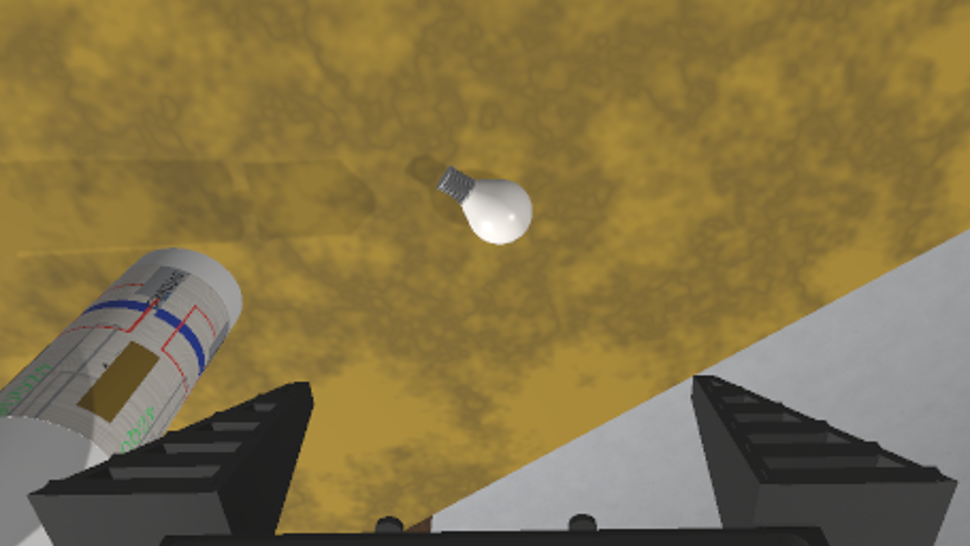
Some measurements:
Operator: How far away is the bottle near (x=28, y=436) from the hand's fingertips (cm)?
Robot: 14.1
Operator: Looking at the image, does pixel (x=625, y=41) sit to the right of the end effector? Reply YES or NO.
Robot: YES.
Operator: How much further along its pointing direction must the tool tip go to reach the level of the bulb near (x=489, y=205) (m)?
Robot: 0.093
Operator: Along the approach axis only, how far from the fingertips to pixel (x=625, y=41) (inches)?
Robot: 4.7
